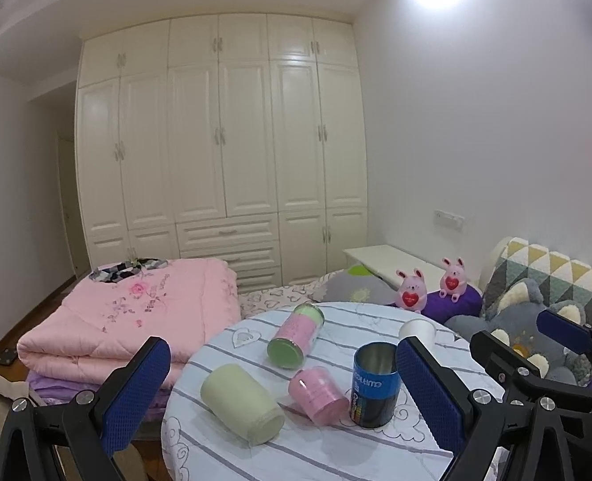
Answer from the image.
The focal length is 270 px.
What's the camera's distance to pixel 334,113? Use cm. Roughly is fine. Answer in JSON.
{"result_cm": 207}

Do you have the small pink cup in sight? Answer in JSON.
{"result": true}

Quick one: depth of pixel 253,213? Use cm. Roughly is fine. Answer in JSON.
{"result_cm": 207}

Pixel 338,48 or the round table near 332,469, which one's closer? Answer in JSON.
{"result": "round table near 332,469"}

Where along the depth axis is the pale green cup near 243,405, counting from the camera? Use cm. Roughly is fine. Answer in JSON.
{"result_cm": 28}

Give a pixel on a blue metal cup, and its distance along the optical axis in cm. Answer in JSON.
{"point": [374, 385], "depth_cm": 27}

